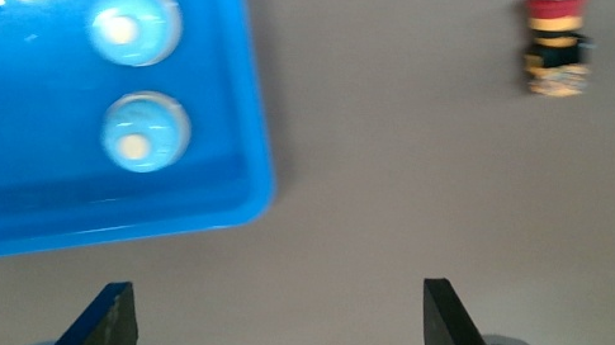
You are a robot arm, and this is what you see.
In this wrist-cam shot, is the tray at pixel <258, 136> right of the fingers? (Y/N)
N
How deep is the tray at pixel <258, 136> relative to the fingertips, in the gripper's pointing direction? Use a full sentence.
In the gripper's forward direction, the gap from the tips to the tray at pixel <258, 136> measures 8.5 in.
